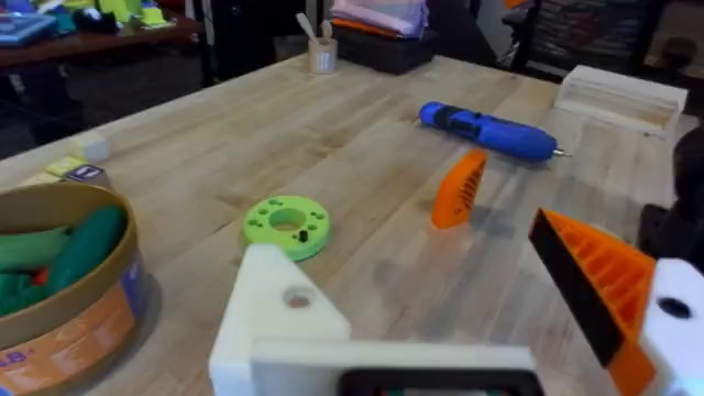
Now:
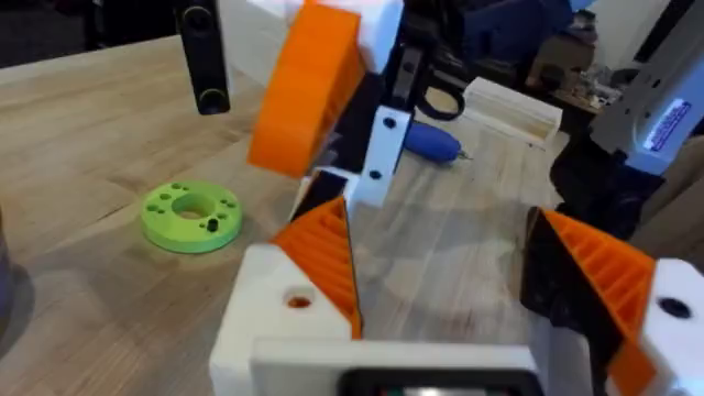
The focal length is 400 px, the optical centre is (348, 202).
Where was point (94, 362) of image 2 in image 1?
[207, 356]
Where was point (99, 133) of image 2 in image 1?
[210, 159]
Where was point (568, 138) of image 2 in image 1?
[695, 121]
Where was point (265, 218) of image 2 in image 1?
[353, 227]
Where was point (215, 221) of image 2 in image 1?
[305, 232]
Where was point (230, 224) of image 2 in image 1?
[319, 235]
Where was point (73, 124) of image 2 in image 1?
[190, 153]
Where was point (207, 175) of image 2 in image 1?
[299, 190]
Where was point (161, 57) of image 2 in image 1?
[261, 86]
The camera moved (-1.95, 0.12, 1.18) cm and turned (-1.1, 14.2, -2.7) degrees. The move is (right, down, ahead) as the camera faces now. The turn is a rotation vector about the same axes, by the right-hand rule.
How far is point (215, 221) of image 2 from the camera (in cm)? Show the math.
Same point in image 1: (305, 232)
Lens distortion: small
Without the rotation = (305, 232) rotated by (1.1, -14.2, 2.7) degrees = (199, 221)
Shift in x = 199 - 215 = -16 px
Pixels from centre = 199 - 348 = -149 px
Depth = (focal length * move right - pixels from centre * move ahead) / shift = (400 * (-1.95) - (-149) * 1.18) / (-16) = (-780 - (-175.82)) / (-16) = -604.18 / (-16) = 37.8 cm
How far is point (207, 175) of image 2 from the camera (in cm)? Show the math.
Same point in image 1: (299, 190)
Lens distortion: small
Without the rotation = (299, 190) rotated by (1.1, -14.2, 2.7) degrees = (194, 176)
Shift in x = 194 - 207 = -13 px
Pixels from centre = 194 - 348 = -154 px
Depth = (focal length * move right - pixels from centre * move ahead) / shift = (400 * (-1.95) - (-154) * 1.18) / (-13) = (-780 - (-181.72)) / (-13) = -598.28 / (-13) = 46.0 cm
